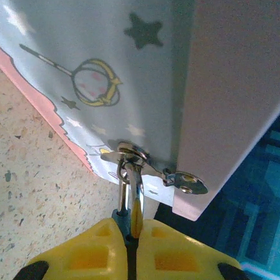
Query: to point at the pale tin box seen at column 116, row 54 how must the gripper move in left right and up down
No need to be exact.
Result: Left 0 centimetres, up 7 centimetres
